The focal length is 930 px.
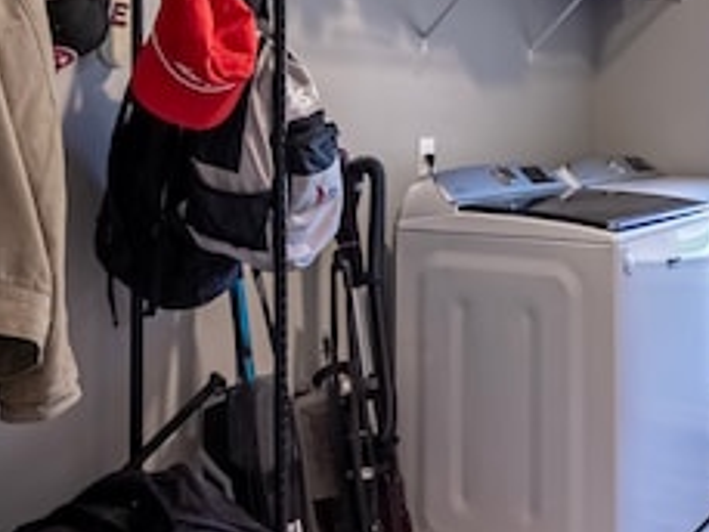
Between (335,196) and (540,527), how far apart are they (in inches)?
40.0

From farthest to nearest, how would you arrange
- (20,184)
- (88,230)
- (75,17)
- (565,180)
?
(565,180) > (88,230) > (75,17) > (20,184)

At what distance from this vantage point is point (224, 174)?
1835 mm

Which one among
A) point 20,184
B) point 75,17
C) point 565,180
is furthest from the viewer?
point 565,180

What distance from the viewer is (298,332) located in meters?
2.64

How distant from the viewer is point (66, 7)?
1.85 meters

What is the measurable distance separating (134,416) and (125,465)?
4.3 inches

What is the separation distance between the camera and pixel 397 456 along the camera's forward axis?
262 cm

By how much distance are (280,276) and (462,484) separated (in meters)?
1.02

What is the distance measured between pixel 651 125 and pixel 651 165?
161 millimetres

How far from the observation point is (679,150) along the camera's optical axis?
3.42m

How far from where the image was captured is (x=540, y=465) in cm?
237

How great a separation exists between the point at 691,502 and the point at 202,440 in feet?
4.34

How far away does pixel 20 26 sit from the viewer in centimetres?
120

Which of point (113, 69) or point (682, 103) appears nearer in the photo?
point (113, 69)

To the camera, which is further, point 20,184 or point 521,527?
point 521,527

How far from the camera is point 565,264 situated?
224 cm

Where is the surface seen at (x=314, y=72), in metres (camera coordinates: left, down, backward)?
(0.09, -0.52, -2.55)

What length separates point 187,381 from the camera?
7.96 ft

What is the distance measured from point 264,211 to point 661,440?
4.09ft

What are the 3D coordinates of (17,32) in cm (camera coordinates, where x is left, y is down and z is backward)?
(37, -28, -119)

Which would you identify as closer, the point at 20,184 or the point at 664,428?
the point at 20,184

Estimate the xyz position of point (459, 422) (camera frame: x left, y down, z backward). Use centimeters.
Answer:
(-29, 41, -253)
